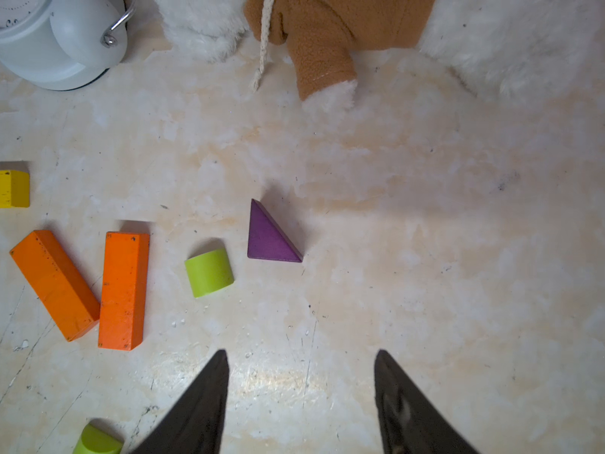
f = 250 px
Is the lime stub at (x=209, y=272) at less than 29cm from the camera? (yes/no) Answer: yes
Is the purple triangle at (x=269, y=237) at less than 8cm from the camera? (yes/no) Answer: no
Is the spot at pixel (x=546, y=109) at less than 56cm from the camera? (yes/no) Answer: yes
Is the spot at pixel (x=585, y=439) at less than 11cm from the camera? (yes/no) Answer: no
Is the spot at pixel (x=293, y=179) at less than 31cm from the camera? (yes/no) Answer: yes
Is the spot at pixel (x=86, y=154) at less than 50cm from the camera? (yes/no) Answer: yes
